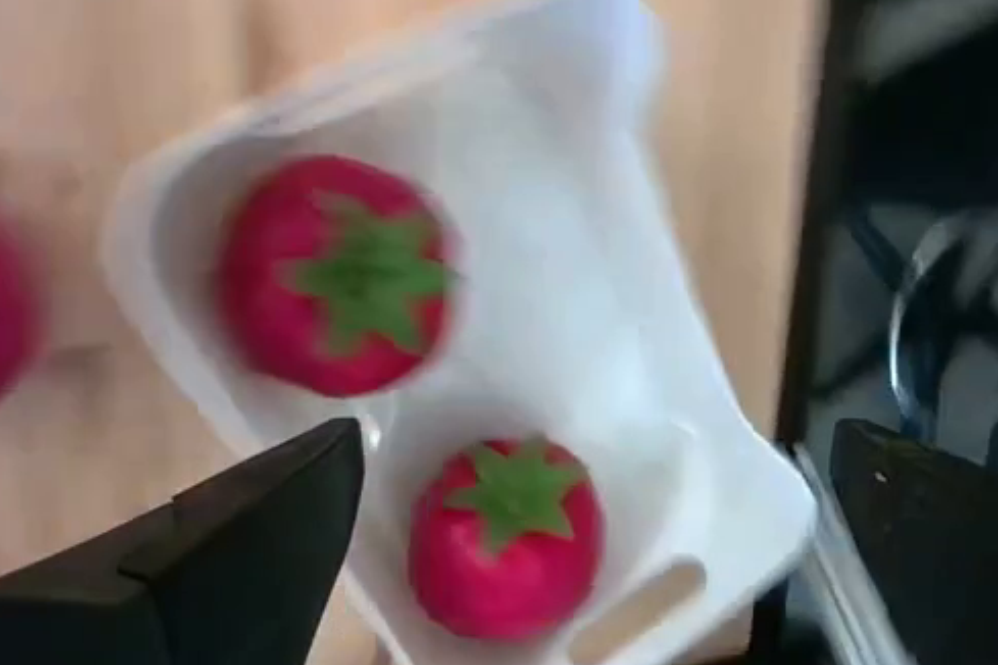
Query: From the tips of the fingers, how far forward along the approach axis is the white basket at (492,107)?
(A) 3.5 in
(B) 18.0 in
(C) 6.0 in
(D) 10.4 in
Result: C
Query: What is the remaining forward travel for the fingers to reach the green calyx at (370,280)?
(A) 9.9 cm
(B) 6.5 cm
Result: B
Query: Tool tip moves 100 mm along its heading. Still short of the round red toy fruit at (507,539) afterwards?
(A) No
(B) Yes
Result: A
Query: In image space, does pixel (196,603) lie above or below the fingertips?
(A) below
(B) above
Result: A
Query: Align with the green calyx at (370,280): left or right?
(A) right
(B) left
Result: B
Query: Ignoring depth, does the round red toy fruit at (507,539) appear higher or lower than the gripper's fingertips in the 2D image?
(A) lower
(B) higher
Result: A
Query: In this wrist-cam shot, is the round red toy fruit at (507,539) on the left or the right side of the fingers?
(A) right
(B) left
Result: B
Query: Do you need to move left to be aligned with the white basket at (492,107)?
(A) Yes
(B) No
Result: A
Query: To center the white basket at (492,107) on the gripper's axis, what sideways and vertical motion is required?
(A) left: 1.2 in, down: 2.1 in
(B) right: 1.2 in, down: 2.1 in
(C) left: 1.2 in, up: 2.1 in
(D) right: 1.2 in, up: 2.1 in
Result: C
